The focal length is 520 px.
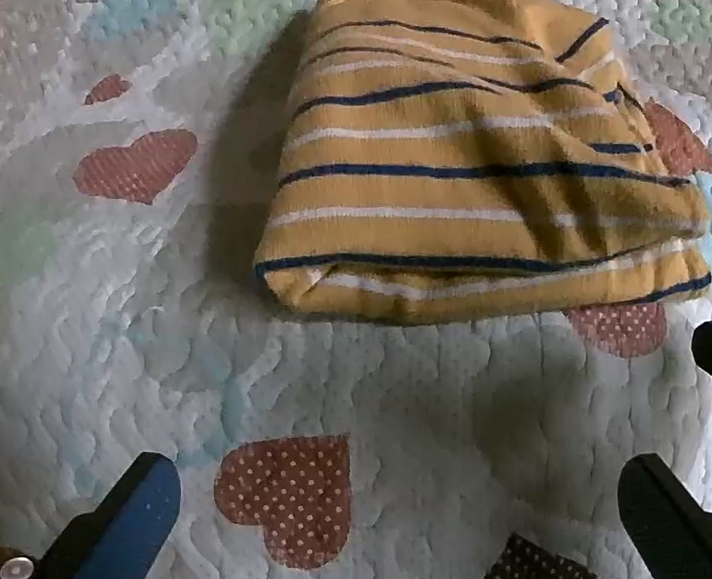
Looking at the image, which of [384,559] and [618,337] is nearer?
[384,559]

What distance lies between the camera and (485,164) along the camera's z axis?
210 mm

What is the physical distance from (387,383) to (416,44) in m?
0.179

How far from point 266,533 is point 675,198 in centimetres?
21.8

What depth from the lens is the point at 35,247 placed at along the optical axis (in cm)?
28.6

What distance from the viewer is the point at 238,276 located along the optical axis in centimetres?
25.0

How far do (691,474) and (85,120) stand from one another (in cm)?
48.3

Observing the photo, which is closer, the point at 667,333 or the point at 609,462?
the point at 609,462

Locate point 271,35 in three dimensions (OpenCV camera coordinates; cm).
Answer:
(-7.7, -22.2, 41.4)

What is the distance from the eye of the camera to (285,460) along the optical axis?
20.7 cm

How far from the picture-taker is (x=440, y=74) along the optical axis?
0.222 m

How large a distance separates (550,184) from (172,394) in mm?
187

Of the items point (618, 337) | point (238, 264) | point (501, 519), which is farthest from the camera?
point (238, 264)

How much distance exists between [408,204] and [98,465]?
185mm

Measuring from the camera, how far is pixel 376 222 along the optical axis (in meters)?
0.203

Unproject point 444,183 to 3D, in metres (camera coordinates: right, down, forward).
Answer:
(0.036, -0.044, 0.211)

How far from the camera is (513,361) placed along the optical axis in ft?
0.698

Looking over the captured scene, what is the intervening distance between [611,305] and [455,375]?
8.6 centimetres

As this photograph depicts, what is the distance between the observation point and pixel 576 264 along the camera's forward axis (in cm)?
20.7

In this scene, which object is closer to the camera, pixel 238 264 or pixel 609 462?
pixel 609 462

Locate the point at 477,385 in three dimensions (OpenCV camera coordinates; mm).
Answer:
(50, 40, 210)

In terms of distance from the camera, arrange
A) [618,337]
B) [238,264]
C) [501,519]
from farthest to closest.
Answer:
[238,264] → [618,337] → [501,519]

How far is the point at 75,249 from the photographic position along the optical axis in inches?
11.03
